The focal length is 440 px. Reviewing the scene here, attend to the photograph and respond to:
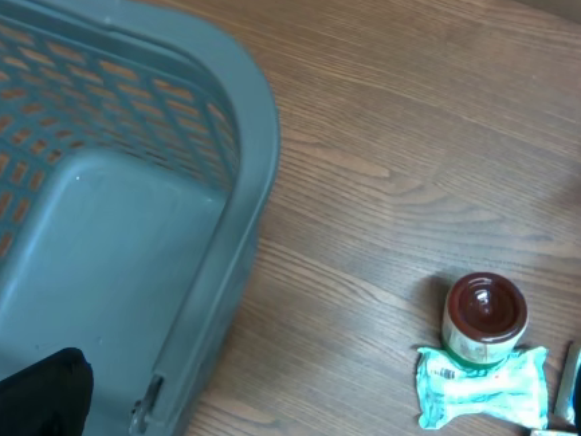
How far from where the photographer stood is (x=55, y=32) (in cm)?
23.9

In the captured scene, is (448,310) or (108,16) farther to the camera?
(448,310)

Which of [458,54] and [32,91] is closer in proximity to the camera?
[32,91]

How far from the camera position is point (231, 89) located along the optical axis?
20.2 cm

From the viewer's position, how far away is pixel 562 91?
0.474 metres

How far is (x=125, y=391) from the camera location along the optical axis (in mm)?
429

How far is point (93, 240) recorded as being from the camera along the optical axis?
460 millimetres

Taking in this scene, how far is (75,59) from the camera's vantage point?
0.264 m

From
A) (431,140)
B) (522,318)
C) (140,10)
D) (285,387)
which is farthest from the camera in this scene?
(431,140)

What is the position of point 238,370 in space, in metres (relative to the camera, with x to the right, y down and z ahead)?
(-0.053, 0.156, 0.449)

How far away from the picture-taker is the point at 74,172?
0.472 metres

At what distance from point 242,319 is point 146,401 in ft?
0.915

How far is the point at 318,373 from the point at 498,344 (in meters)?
0.181

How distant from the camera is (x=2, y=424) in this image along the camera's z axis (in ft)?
0.242

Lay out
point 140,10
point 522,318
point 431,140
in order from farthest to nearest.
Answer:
point 431,140
point 522,318
point 140,10

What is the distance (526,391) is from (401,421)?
0.123 m

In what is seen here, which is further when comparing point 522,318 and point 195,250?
point 195,250

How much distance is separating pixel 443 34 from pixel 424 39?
0.023 meters

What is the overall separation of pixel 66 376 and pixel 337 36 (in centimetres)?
49.6

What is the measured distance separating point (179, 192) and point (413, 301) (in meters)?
0.269

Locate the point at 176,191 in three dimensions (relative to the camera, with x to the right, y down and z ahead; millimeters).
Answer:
(-117, -28, 462)

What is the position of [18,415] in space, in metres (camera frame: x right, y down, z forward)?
(-0.047, 0.034, 0.077)

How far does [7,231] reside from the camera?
1.440 ft
